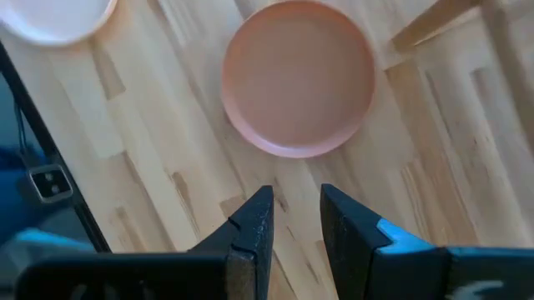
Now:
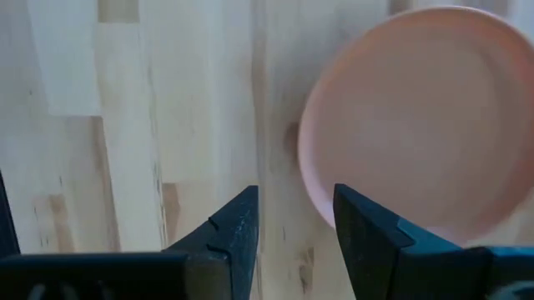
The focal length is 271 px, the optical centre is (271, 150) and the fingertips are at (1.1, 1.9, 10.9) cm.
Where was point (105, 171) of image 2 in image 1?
[139, 182]
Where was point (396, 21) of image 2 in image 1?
[249, 21]
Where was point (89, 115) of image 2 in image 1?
[119, 152]
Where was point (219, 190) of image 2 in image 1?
[203, 164]
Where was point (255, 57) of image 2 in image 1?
[190, 81]
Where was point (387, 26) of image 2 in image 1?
[246, 26]
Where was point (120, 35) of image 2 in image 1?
[120, 102]
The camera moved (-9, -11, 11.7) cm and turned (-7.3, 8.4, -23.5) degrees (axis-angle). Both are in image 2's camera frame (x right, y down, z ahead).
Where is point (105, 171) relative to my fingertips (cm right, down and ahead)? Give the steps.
Same point in image 1: (139, 182)
Lens distortion: small
Without the rotation = (139, 182) rotated by (7.3, -8.4, 23.5) degrees = (91, 80)
Shift in y = 80 − 171 = -91 px
Pixels from centre = 80 − 150 = -70 px
Depth = (focal length × move down − pixels from centre × move ahead) ÷ shift = (271 × (-11) − (-70) × 11.7) ÷ (-91) = (-2981 − (-819)) ÷ (-91) = -2162 ÷ (-91) = 23.8 cm
Right of the camera ≈ -14.8 cm
Down from the camera ≈ 1.8 cm
From the fingertips = (right, down, depth) − fingertips = (-14.8, 1.8, 23.8) − (1.1, 1.9, 10.9) = (-15.9, -0.1, 12.9) cm
Between the fingers? no
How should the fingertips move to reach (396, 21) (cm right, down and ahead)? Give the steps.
Same point in image 1: (249, 21)
Lens distortion: small
Without the rotation = (249, 21) rotated by (7.3, -8.4, 23.5) degrees = (272, -31)
Shift in x = 272 − 396 = -124 px
Pixels from centre = 272 − 271 = 1 px
Depth = (focal length × move right − pixels from centre × move ahead) ÷ shift = (271 × (-9) − 1 × 11.7) ÷ (-124) = (-2439 − 11.7) ÷ (-124) = -2450.7 ÷ (-124) = 19.8 cm
Right of the camera ≈ 9.2 cm
Down from the camera ≈ -9.6 cm
From the fingertips = (right, down, depth) − fingertips = (9.2, -9.6, 19.8) − (1.1, 1.9, 10.9) = (8.1, -11.5, 8.9) cm
Between the fingers? no
